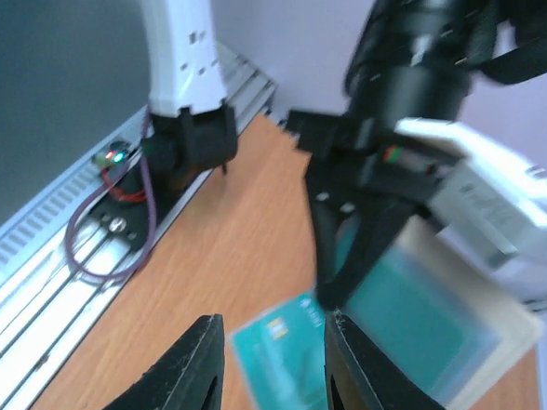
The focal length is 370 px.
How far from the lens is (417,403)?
54 mm

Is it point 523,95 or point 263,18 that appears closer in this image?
point 523,95

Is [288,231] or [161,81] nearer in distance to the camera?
[161,81]

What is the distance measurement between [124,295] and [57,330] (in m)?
0.069

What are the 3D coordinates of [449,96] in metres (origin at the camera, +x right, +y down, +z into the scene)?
(0.083, -0.051, 0.172)

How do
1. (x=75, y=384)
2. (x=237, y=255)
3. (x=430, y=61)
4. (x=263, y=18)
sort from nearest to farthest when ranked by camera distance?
(x=430, y=61) → (x=75, y=384) → (x=237, y=255) → (x=263, y=18)

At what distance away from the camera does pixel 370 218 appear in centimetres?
17.2

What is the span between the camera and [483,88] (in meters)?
0.553

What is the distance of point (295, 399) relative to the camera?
0.615ft

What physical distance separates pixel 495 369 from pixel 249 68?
0.637 m

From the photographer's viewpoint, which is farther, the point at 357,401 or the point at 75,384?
the point at 75,384

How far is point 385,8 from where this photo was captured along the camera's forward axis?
17.9 cm

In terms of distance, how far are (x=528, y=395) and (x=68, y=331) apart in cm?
75.0

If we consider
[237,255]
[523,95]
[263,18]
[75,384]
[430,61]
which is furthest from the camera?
[263,18]

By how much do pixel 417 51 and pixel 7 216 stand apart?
1.334 feet

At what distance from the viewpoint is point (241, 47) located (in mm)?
667

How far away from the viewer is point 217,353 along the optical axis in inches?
3.69

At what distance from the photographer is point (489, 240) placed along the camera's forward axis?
12.7 cm

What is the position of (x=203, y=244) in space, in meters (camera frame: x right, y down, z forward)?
(-0.090, 0.050, 0.469)

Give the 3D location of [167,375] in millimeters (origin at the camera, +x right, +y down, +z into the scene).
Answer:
(-18, 30, 63)

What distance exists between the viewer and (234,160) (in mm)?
559

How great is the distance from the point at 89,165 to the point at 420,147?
40.2 cm

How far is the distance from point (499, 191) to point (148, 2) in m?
0.323
